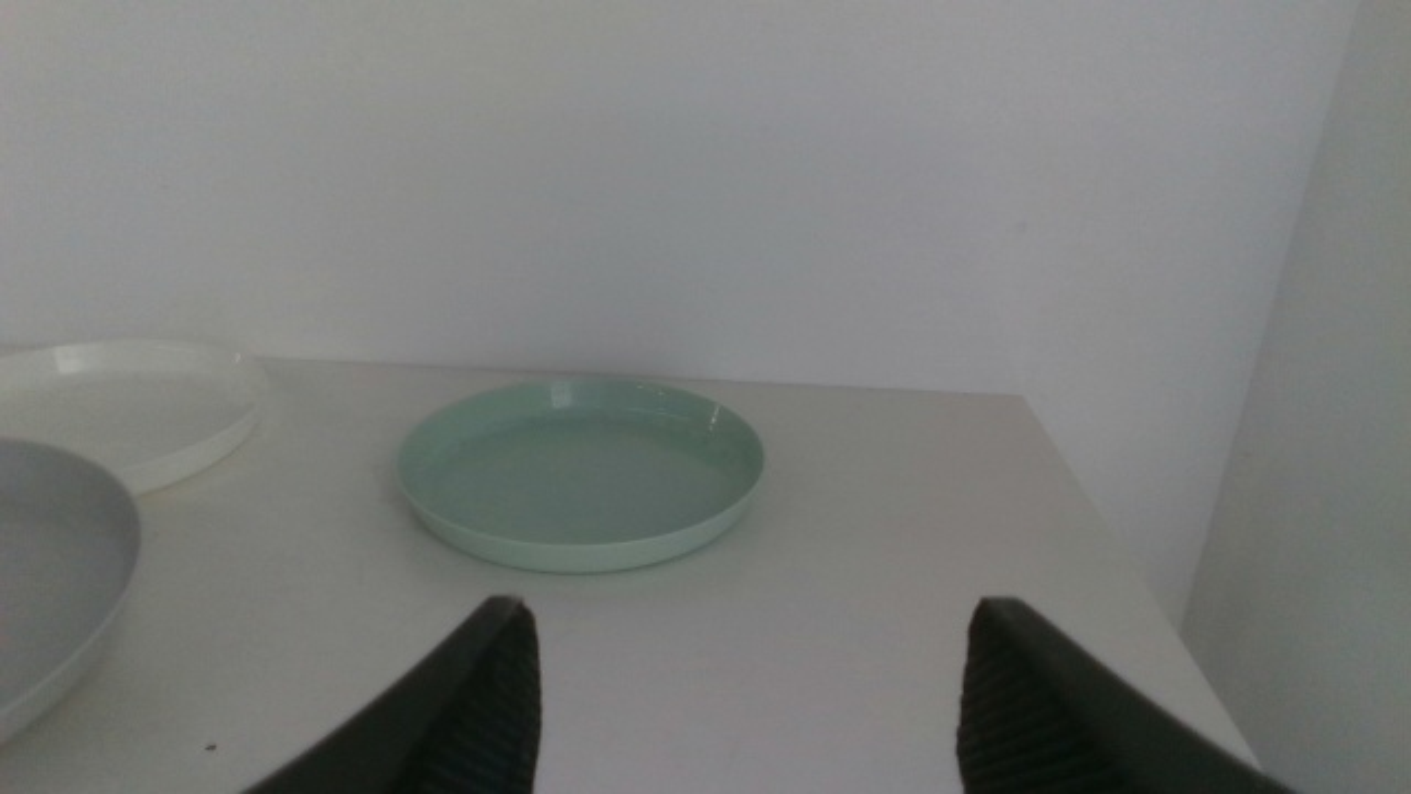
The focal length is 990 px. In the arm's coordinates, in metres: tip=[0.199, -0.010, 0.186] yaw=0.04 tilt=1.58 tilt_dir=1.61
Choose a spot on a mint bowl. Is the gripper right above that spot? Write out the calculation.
Mint bowl: at (578, 468)
Spot straight below the gripper: below the image
Offset right in the image: about -0.073 m
Offset up in the image: about 0.392 m
Image right, in the arm's axes = (cos(yaw), sin(yaw)) = (cos(0.04), sin(0.04)) = (0.999, 0.040)
Image up, in the arm's axes = (-sin(yaw), cos(yaw)) = (-0.040, 0.999)
Move = offset right * image right + offset up * image up = -0.073 * (0.999, 0.040) + 0.392 * (-0.040, 0.999) = (-0.089, 0.389) m
Target = tip + move = (0.199, -0.010) + (-0.089, 0.389) = (0.110, 0.379) m
Length of the move = sqrt((-0.089)^2 + 0.389^2) = 0.399 m
Lined up (within 0.02 m)? 0.399 >= 0.02, so no
